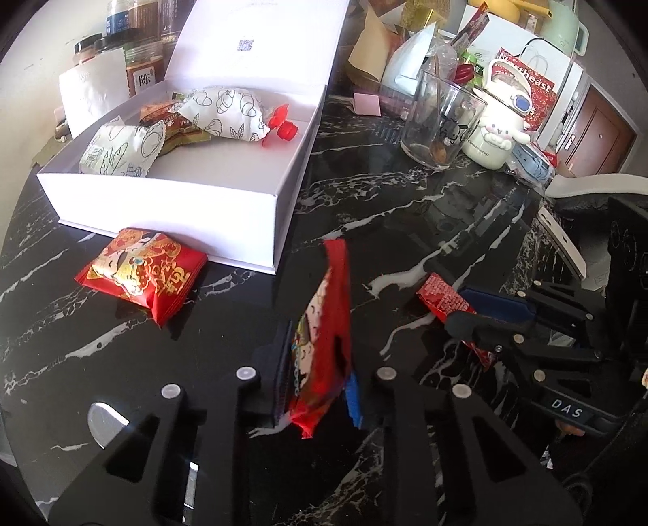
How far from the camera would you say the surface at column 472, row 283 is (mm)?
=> 173 mm
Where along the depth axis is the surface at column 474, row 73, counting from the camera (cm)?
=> 28.6 cm
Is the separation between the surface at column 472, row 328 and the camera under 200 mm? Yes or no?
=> Yes
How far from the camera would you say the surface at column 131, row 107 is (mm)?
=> 186 mm
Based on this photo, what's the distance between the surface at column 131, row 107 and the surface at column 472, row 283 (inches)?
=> 15.5 in
